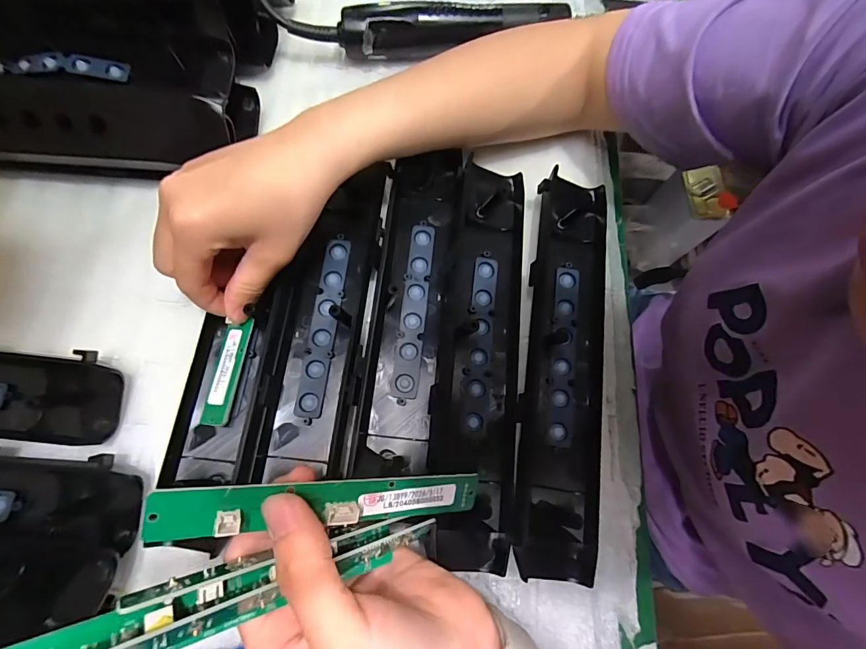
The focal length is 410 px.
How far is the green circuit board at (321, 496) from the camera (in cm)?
17.3
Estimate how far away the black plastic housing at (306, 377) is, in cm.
27.6
